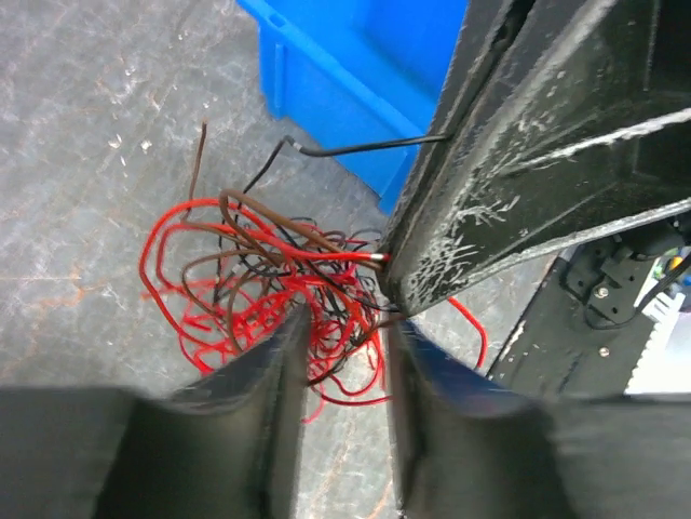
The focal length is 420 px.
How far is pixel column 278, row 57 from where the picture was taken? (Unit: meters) Depth: 0.307 m.
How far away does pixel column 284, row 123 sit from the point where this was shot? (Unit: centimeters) I'd say 39.1 cm.
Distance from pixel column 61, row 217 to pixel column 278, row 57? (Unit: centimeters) Roughly 21.2 cm in a straight line.
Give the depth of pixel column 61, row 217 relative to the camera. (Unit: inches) Somewhere near 13.1 in.
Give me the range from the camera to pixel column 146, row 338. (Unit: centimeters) It's 32.1 cm away.
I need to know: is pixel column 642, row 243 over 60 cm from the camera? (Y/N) N
